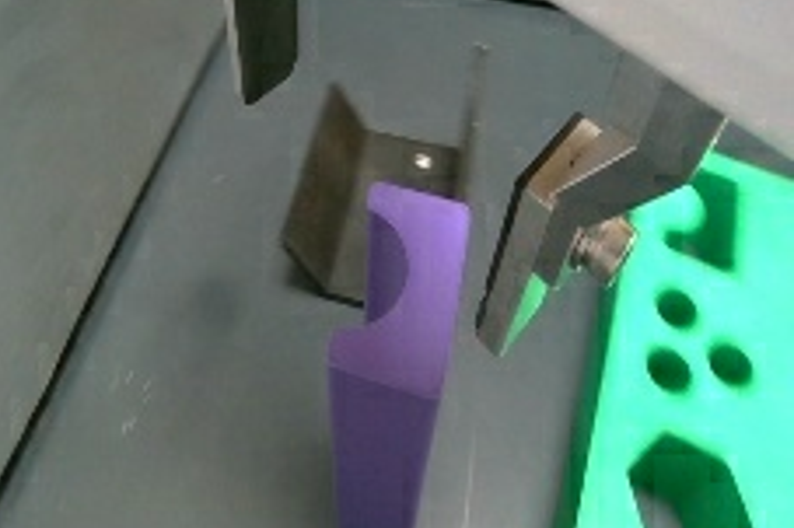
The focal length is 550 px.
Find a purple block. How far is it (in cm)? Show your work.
Pixel: (386, 375)
Edge pixels: (331, 372), (437, 394)
Apparent span = √((437 - 331)² + (394 - 372)²) = 108 px
Real span ≈ 3.1 cm
Distance from the camera = focal length × real span / apparent span = 550 × 3.1 / 108 = 15.8 cm
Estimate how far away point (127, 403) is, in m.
0.33
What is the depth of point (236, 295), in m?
0.36
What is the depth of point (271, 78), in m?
0.16
